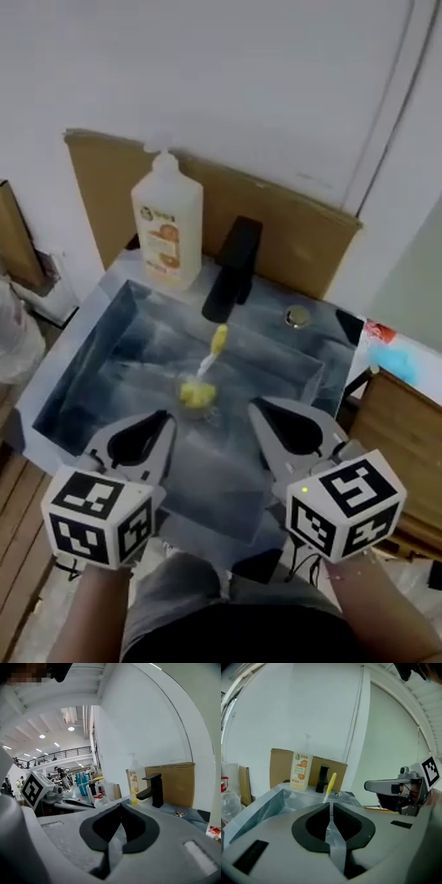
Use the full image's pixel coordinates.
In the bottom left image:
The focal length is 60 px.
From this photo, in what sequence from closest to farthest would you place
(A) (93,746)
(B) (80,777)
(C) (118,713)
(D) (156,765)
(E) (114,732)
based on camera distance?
(D) (156,765) → (C) (118,713) → (E) (114,732) → (B) (80,777) → (A) (93,746)

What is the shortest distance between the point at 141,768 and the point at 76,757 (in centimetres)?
597.4

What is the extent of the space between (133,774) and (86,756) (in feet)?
18.806

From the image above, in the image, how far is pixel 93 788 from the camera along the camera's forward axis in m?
1.324

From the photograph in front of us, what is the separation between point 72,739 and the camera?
4.907m

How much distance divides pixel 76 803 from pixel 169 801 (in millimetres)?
440

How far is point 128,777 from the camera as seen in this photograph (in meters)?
0.711

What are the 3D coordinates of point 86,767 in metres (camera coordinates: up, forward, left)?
(0.508, 5.684, 2.125)

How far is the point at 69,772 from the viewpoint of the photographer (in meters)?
5.474

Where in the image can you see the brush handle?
[134, 798]

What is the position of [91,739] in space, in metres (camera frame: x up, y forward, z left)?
(2.733, 4.862, 1.597)

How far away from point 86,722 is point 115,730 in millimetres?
4782

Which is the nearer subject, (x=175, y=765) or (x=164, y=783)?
(x=175, y=765)

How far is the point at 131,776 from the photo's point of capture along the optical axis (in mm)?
395

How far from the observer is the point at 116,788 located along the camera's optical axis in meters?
1.105

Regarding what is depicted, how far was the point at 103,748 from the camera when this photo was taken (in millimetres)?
1608

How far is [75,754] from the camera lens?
527.9cm

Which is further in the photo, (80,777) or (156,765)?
(80,777)
